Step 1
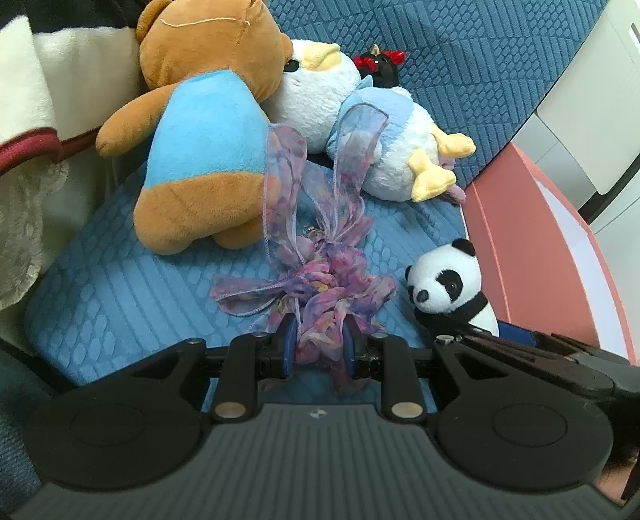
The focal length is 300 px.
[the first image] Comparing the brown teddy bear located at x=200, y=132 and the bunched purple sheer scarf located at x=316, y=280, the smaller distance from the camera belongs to the brown teddy bear.
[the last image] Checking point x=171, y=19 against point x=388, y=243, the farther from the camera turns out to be point x=388, y=243.
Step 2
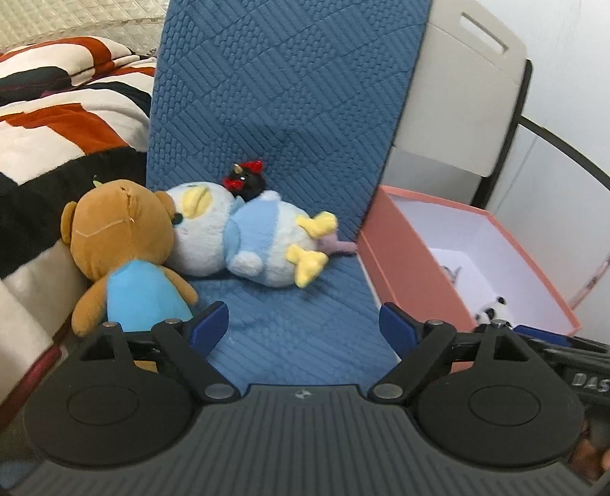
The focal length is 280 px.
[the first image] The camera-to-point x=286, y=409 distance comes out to 6.1 cm.
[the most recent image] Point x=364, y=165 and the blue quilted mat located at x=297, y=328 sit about 25.5 cm from each other.
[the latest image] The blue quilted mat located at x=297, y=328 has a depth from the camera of 34.0 cm.
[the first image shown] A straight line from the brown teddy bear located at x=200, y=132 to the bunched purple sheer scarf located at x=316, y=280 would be 10.4 cm long.
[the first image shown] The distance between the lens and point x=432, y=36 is 25.8 cm.
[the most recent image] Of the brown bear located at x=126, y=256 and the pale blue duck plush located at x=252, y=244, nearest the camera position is the brown bear.
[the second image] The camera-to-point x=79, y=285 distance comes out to 22.2 cm.
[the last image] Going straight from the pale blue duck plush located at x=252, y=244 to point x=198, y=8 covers 32.0 cm.
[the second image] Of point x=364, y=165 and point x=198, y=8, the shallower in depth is point x=198, y=8.
